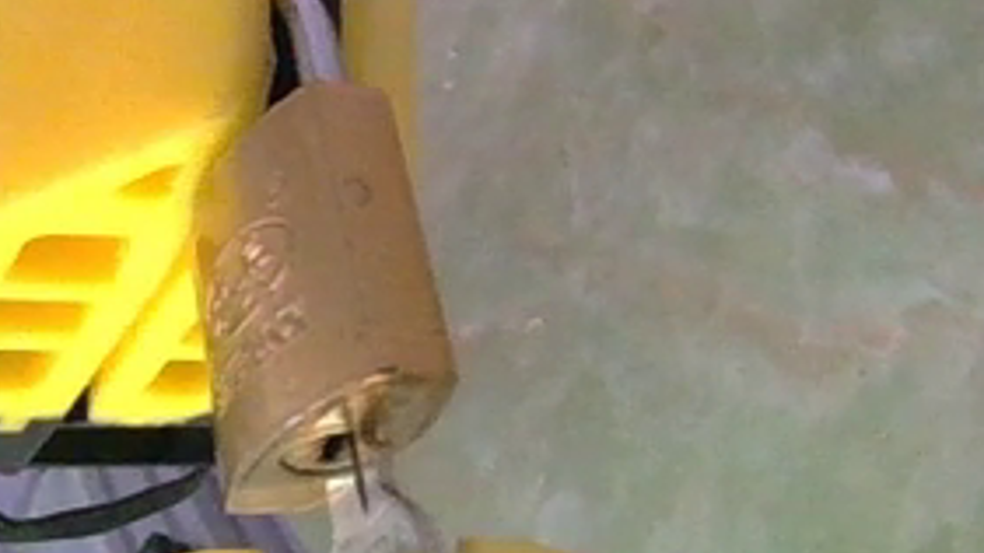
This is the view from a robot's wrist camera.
Along the camera's viewing axis, the brass lock located at [320, 309] is 9.4cm out.
The longest side of the brass lock located at [320, 309] is approximately 2.8cm.
